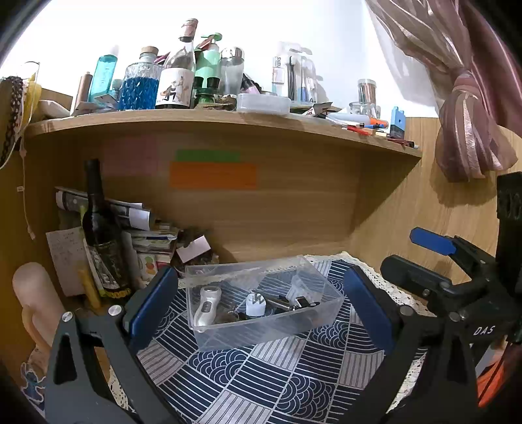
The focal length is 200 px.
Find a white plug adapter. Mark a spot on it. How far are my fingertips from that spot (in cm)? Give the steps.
Where the fingertips would meet: pixel (260, 263), depth ≈ 13.1 cm
White plug adapter: pixel (255, 304), depth ≈ 34.0 cm
Forward = object depth - fingertip depth = 34.0 - 13.1 = 20.9 cm
Right of the fingertips ≈ -1.0 cm
Down from the fingertips ≈ 13.6 cm
Distance = √(forward² + right² + down²) = √(20.9² + (-1.0)² + 13.6²) = 25.0 cm
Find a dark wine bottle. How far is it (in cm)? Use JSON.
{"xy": [99, 228], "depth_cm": 23.9}
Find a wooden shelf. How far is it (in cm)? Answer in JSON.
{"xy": [228, 122], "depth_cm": 22.1}
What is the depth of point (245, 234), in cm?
51.2
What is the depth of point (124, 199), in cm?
39.5
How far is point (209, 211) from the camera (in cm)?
46.8
